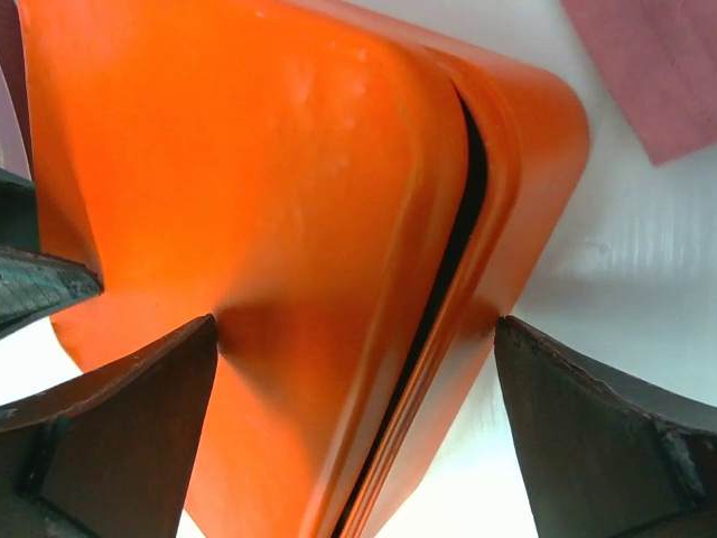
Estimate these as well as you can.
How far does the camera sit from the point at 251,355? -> 135 millimetres from the camera.
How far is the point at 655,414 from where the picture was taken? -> It's about 73 millimetres away.
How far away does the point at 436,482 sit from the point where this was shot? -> Its depth is about 195 millimetres.
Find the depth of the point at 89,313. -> 213 millimetres.
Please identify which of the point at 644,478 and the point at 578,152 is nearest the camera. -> It looks like the point at 644,478 is nearer.
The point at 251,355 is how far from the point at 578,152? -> Estimated: 102 millimetres.
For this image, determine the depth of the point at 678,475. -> The camera is 63 millimetres from the point at 678,475.
